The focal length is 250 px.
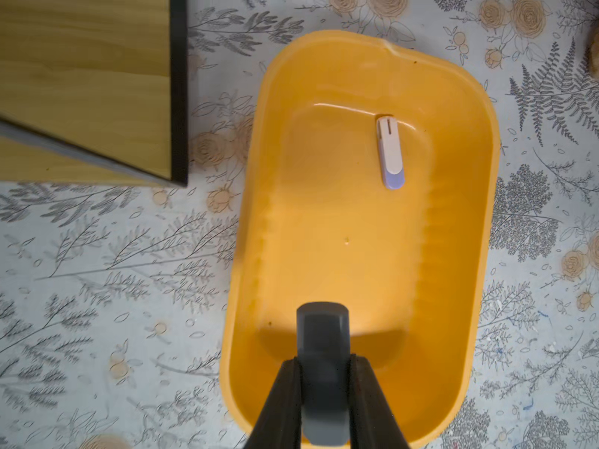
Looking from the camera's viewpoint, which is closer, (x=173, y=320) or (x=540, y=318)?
(x=173, y=320)

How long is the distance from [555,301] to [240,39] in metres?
0.38

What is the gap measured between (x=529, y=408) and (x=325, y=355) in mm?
300

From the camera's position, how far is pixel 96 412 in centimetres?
21.1

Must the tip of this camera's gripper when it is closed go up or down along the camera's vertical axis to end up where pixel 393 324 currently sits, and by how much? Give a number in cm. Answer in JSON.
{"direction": "down", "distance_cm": 3.4}

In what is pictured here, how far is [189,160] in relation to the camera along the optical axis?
211 mm

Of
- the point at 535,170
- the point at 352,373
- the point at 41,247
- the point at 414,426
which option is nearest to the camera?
the point at 352,373

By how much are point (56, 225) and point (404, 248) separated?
27.8cm

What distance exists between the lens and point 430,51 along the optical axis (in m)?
0.22

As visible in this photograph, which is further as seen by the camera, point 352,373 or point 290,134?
point 290,134

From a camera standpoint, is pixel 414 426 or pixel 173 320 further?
pixel 173 320

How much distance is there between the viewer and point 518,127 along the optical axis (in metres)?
0.23

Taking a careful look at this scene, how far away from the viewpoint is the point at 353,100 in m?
0.21

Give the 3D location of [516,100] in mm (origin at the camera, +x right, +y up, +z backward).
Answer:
(210, 113, -228)

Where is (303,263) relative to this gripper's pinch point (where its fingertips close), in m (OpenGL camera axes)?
(-0.004, 0.020, -0.120)

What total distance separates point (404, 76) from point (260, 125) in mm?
113

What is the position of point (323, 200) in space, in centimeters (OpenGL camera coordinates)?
(2.1, 1.9, -21.4)

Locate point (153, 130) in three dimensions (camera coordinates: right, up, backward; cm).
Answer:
(-10.8, 6.6, -19.9)

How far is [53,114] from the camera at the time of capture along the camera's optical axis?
19.5cm

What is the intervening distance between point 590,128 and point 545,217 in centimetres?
10.1

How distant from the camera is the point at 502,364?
0.764 feet

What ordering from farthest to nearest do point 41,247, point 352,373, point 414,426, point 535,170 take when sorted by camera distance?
point 535,170, point 41,247, point 414,426, point 352,373

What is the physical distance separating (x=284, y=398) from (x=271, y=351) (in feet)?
0.50

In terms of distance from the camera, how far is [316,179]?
213 millimetres

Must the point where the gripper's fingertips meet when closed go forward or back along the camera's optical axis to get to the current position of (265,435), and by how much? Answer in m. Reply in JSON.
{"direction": "back", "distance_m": 0.034}

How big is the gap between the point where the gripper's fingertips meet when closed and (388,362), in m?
0.16

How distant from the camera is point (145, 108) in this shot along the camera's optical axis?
0.20m
